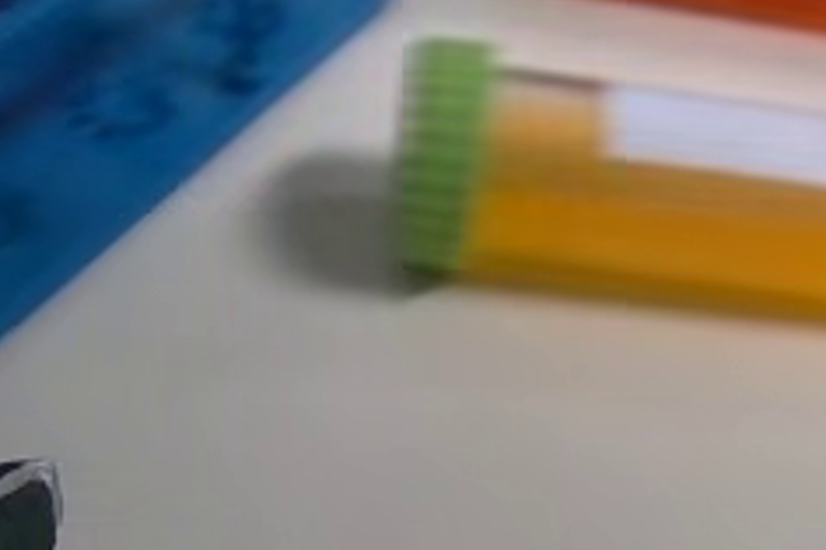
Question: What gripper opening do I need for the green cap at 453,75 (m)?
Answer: About 0.012 meters.

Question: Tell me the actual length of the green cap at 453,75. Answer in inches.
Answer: About 1.3 inches.

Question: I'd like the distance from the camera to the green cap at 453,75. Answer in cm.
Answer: About 19.9 centimeters.

